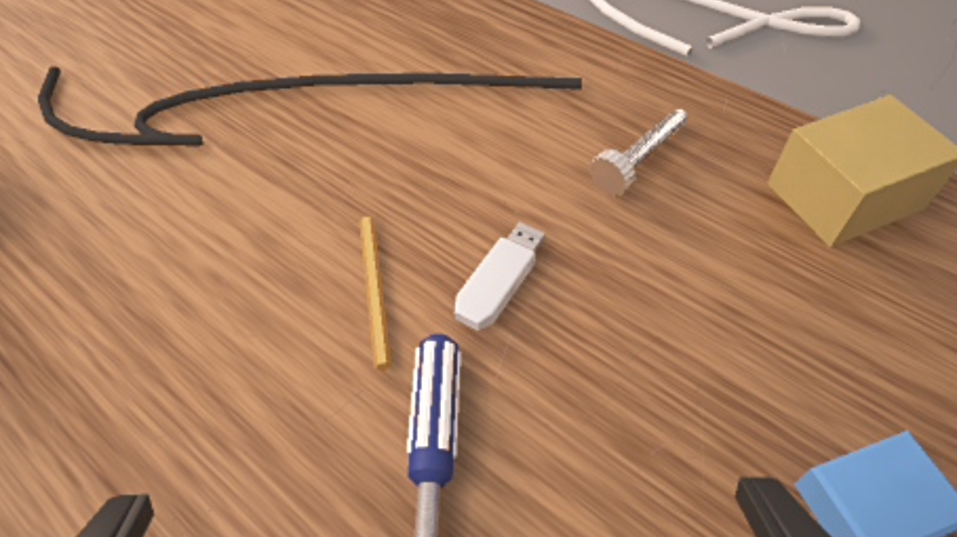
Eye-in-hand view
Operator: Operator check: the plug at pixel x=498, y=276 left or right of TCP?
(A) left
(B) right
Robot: (B)
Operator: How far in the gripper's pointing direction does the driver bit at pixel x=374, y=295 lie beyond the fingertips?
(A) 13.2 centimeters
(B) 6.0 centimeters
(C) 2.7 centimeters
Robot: (A)
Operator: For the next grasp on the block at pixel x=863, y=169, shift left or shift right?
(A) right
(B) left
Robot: (A)
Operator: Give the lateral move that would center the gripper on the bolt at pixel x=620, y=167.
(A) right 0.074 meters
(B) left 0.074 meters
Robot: (A)
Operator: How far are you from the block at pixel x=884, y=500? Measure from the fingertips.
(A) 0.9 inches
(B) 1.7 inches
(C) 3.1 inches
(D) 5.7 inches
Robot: (D)
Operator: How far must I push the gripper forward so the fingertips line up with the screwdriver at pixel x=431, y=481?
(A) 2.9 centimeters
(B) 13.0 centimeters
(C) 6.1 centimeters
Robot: (C)
